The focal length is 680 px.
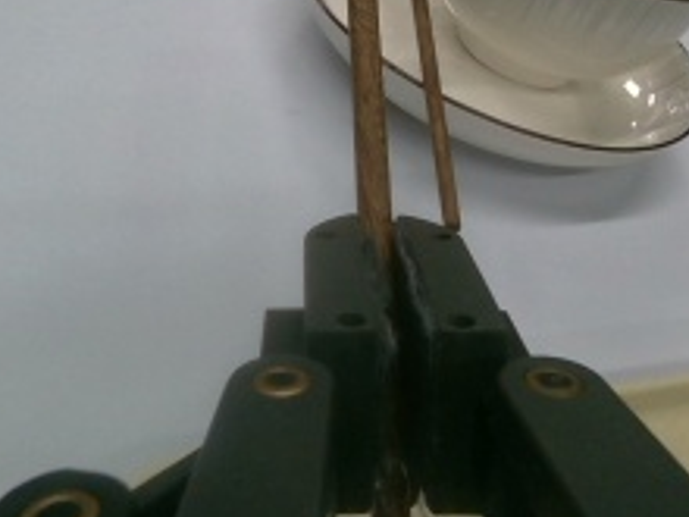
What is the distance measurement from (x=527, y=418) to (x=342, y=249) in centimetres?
3.9

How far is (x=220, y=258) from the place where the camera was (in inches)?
7.91

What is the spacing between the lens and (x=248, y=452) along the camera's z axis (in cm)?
6.1

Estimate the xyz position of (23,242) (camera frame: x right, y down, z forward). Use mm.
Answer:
(-89, -4, 184)

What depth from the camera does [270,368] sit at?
0.07 metres

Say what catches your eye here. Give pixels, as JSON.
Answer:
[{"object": "chopstick", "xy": [367, 57]}]

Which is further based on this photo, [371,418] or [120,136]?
[120,136]

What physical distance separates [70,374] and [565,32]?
0.20 metres

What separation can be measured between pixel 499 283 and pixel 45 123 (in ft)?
0.52

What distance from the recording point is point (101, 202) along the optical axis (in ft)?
0.66

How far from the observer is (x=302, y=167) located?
9.32 inches

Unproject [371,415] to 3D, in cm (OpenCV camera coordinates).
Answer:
(0.3, 1.8, 7.8)

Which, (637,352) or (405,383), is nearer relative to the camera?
(405,383)

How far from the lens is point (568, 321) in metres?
0.23

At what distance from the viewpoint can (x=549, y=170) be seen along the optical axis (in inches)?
10.89

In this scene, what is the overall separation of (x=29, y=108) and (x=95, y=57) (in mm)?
37

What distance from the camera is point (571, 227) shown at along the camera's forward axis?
25.8 cm

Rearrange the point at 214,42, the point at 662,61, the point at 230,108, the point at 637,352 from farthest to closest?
the point at 662,61, the point at 214,42, the point at 230,108, the point at 637,352
